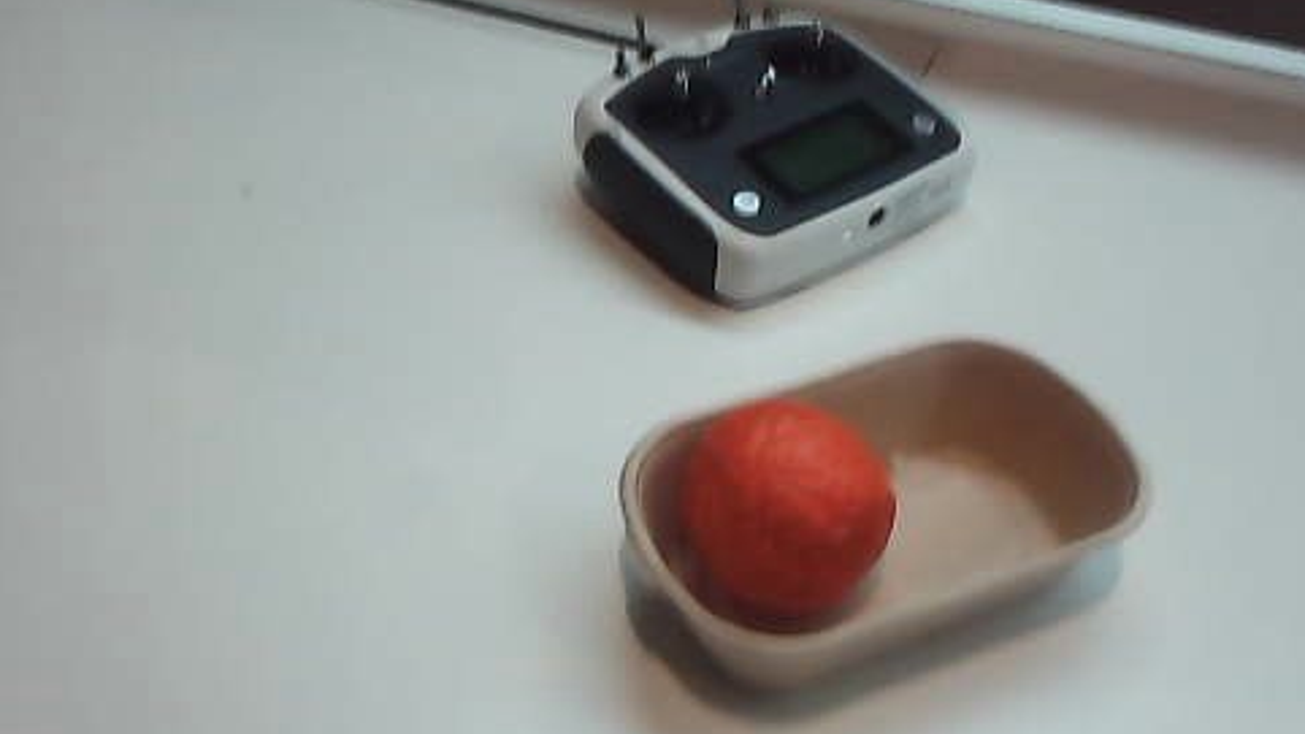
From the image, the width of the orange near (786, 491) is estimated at 0.071 metres.
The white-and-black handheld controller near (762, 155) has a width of 0.174 metres.
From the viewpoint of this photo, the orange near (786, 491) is 0.406 metres away.
